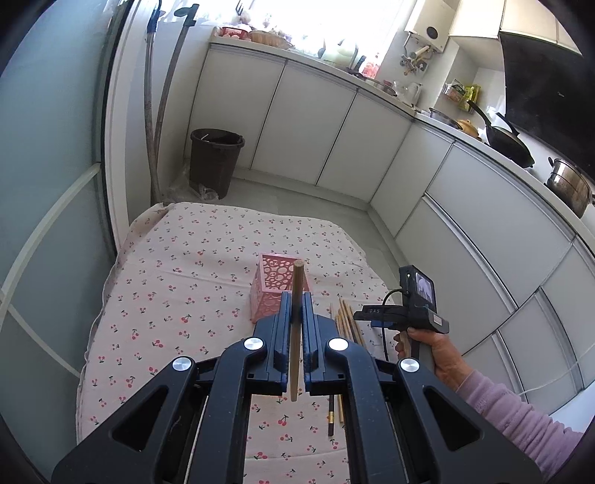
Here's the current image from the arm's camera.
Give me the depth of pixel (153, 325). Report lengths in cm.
29.1 cm
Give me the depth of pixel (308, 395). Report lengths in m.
0.296 m
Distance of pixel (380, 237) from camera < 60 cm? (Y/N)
N
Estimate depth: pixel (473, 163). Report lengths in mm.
722 mm
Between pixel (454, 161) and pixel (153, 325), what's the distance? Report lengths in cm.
120.3 cm
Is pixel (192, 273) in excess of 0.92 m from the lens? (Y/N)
N
